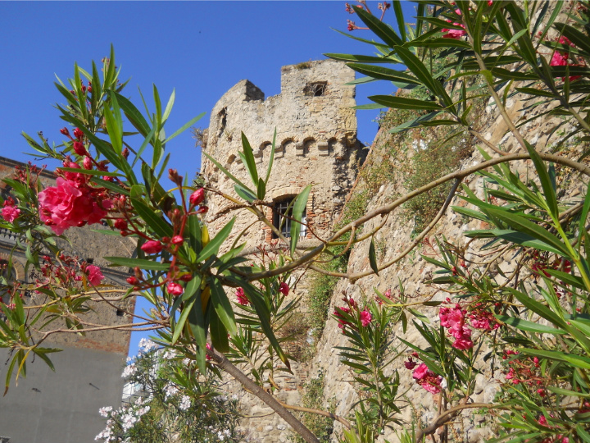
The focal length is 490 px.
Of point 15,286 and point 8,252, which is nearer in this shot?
point 15,286

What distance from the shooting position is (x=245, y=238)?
11305mm

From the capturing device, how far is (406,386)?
12.8 ft

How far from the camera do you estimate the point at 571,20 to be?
3.45 metres

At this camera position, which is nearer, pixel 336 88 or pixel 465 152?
pixel 465 152

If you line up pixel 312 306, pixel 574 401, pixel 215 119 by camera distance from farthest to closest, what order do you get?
pixel 215 119 → pixel 312 306 → pixel 574 401

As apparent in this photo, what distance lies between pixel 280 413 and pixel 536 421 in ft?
2.94

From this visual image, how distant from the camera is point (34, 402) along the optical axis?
32.3ft

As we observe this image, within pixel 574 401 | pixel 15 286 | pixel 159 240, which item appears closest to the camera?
pixel 159 240

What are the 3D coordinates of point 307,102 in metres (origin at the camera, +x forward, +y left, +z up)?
(11.40, -0.29, 2.76)

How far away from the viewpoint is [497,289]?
2.09m

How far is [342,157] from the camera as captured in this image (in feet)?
36.2

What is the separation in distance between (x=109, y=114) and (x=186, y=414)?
4356 mm

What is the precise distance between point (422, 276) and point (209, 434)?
2.78 m

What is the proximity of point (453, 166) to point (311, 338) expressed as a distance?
416 centimetres

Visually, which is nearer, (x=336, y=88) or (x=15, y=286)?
(x=15, y=286)

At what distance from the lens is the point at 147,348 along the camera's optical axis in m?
5.83

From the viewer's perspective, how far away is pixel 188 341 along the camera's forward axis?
147 cm

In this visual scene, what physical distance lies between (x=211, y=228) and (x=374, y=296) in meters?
6.88

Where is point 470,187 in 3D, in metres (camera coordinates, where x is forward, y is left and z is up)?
(4.28, -1.53, 0.30)

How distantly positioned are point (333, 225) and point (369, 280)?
3.71m

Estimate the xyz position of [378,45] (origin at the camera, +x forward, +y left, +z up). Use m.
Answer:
(1.83, -0.31, 0.66)

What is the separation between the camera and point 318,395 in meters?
6.74
